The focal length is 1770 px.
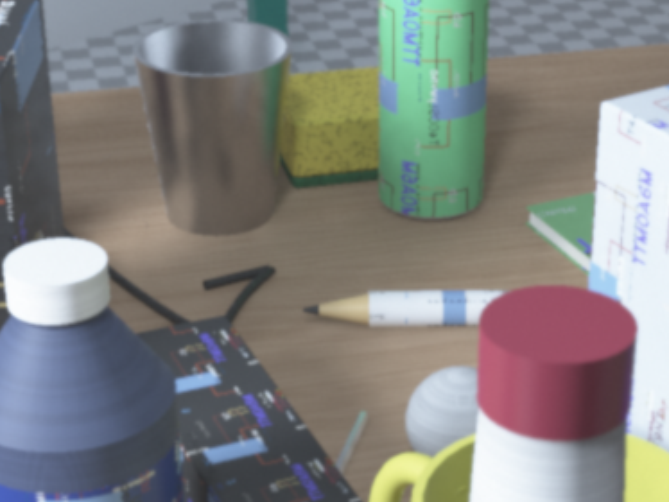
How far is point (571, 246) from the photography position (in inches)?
33.51

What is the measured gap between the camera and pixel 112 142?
980 mm

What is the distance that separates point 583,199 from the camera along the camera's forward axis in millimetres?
889

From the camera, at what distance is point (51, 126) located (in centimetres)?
73.4

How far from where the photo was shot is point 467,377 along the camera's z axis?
675 mm

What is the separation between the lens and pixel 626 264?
1.745 feet

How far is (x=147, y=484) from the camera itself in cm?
54.2
